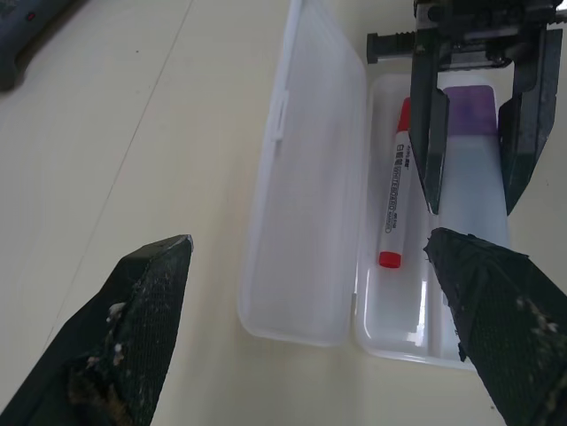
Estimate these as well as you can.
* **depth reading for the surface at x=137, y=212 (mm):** 266
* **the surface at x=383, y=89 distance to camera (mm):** 257
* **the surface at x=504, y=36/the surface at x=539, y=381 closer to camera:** surface at x=539, y=381
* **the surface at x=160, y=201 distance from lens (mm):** 266
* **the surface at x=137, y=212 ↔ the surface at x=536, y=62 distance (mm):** 257
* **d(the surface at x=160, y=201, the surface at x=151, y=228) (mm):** 22
